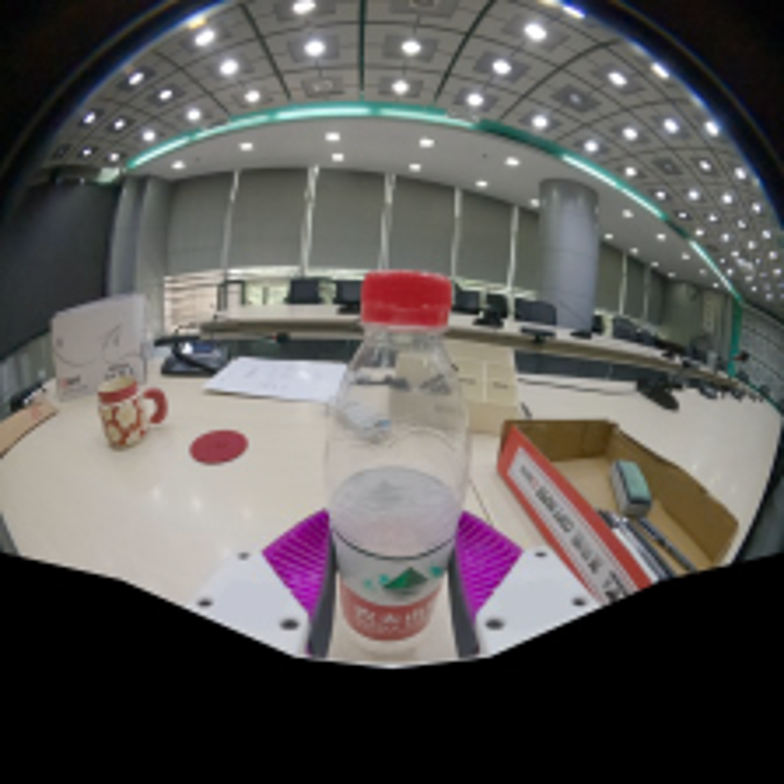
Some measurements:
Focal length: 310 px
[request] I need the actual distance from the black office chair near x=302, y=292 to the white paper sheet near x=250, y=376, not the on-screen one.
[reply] Approx. 4.323 meters
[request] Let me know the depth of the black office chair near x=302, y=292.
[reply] Approx. 4.523 meters
